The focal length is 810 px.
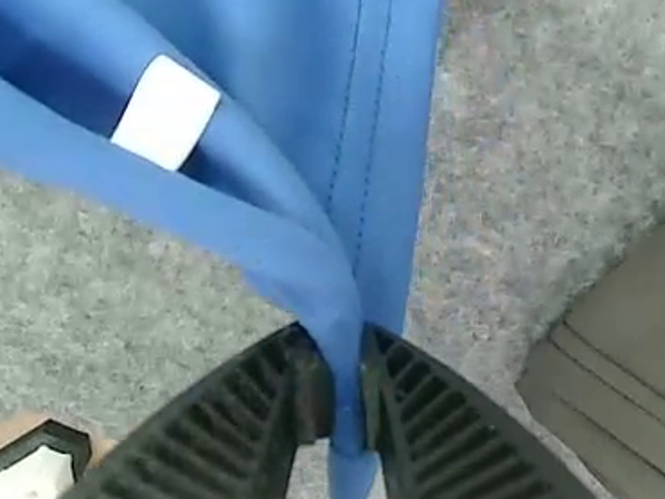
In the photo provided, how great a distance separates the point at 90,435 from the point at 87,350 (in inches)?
1.17

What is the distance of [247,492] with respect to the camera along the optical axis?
97 millimetres

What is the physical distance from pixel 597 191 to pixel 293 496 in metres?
0.140

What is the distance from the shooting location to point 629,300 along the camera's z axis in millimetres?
231

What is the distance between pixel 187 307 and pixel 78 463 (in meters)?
0.064

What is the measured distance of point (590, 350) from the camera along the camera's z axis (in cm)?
23.2

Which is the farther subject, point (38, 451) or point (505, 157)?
point (38, 451)

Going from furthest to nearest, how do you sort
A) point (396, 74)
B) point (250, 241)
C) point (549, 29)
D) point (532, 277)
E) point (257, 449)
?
1. point (532, 277)
2. point (549, 29)
3. point (396, 74)
4. point (250, 241)
5. point (257, 449)

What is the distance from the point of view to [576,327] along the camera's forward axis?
0.768 feet

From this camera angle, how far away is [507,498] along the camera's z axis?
93 millimetres

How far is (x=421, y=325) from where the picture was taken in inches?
9.90

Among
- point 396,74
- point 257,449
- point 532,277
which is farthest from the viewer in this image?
point 532,277

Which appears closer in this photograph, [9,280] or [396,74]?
[396,74]

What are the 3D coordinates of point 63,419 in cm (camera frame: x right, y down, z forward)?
(-8.3, 5.3, 26.5)

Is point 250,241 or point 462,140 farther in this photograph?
point 462,140

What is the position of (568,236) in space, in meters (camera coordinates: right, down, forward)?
(0.071, -0.004, 0.240)

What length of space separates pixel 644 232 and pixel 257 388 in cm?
16.2

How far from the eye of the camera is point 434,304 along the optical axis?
0.249 meters

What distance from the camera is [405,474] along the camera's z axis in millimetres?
100

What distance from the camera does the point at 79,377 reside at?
260mm

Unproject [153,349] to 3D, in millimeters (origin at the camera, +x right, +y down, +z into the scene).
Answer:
(-54, 30, 256)

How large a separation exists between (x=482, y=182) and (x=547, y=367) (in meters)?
0.058

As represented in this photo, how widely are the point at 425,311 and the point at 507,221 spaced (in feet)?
0.124
